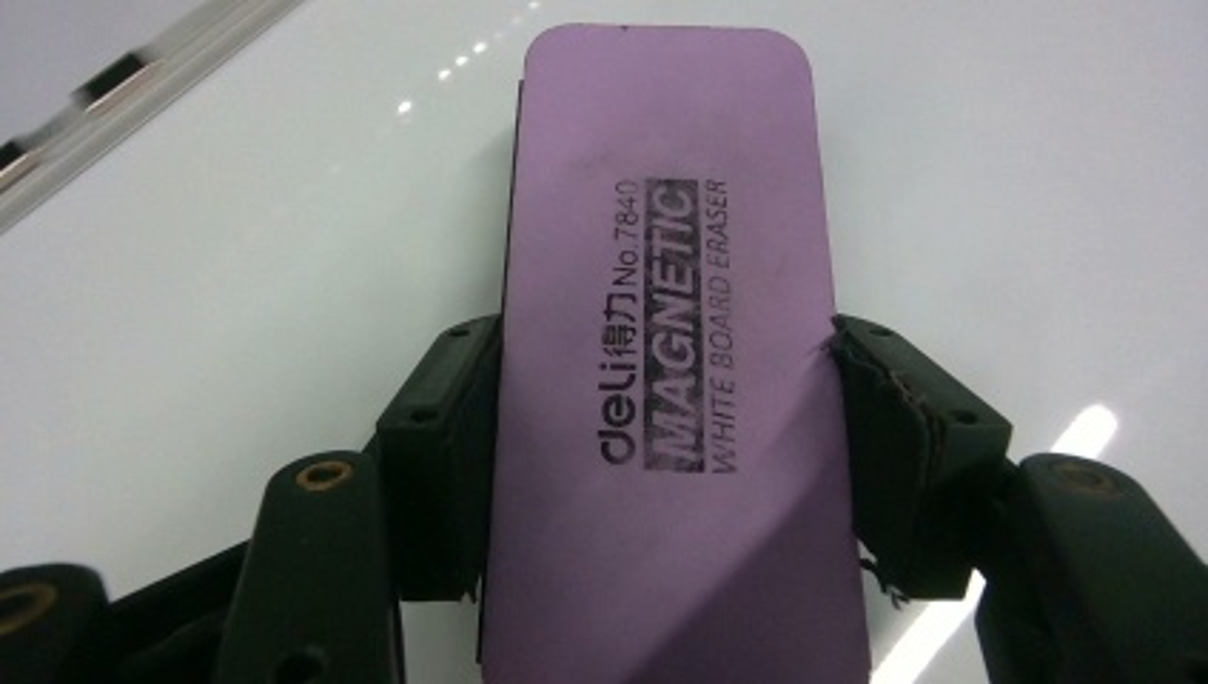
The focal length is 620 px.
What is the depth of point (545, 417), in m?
0.08
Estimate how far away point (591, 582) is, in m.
0.07
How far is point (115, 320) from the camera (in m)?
0.14
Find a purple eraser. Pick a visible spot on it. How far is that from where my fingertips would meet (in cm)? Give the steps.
Where the fingertips would meet: at (660, 378), depth ≈ 11.2 cm
Purple eraser: at (673, 574), depth ≈ 7.6 cm
Ahead = object depth - fingertip depth = 7.6 - 11.2 = -3.6 cm
Right of the fingertips ≈ -0.2 cm
Down from the fingertips ≈ 2.2 cm
Total distance = sqrt(ahead^2 + right^2 + down^2) = sqrt((-3.6)^2 + (-0.2)^2 + 2.2^2) = 4.2 cm
